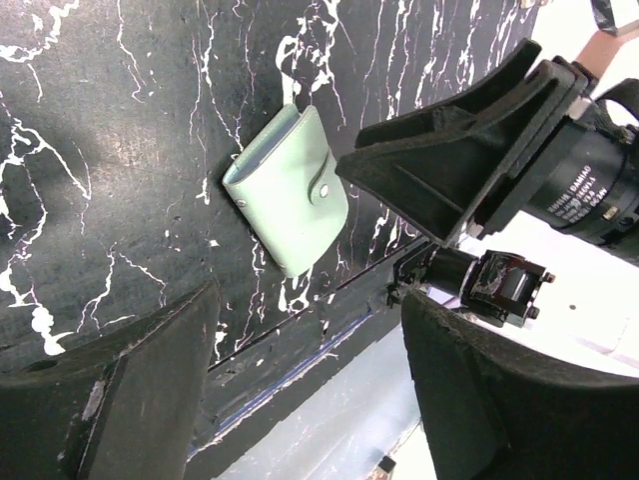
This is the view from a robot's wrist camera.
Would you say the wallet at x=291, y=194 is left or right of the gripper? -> left
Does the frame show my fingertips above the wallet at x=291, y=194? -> no
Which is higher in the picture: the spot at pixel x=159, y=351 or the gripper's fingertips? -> the gripper's fingertips
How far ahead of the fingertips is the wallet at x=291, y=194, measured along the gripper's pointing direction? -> about 107 mm
